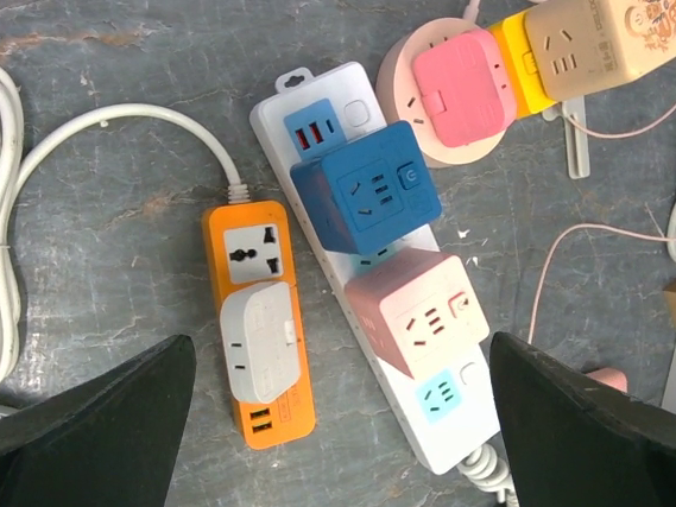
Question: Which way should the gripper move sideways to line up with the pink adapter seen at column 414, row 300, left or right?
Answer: right

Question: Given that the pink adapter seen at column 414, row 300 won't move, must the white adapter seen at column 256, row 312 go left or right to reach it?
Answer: right

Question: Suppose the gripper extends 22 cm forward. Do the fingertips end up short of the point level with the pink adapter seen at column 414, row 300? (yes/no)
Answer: no

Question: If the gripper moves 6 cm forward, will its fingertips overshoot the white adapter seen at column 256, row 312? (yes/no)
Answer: no

